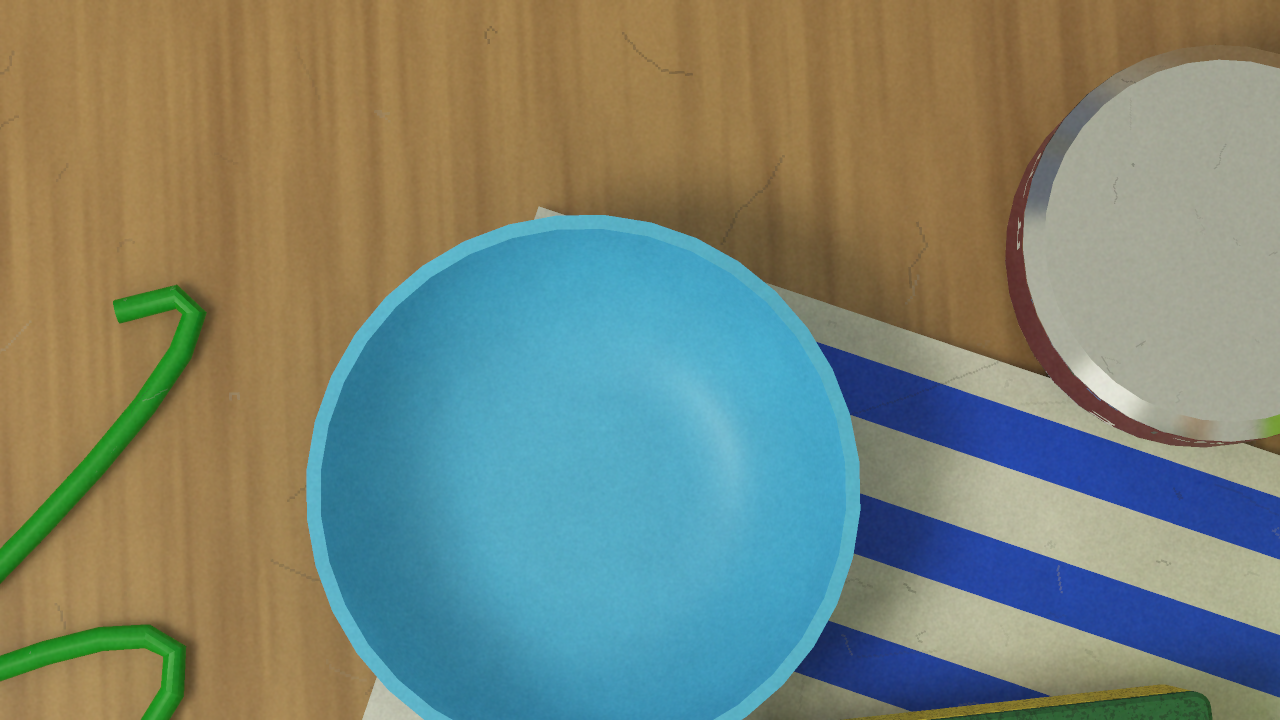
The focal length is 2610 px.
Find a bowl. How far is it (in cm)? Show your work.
Position in the image: (583, 480)
Edge pixels: (307, 467), (859, 467)
Apparent size = 859 − 307 = 552 px
Actual size ≈ 11.6 cm
Depth = focal length × actual size ÷ apparent size = 2610 × 11.6 ÷ 552 = 54.8 cm
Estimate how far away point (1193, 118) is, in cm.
55.2
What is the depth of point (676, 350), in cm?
57.6
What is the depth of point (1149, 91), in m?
0.55
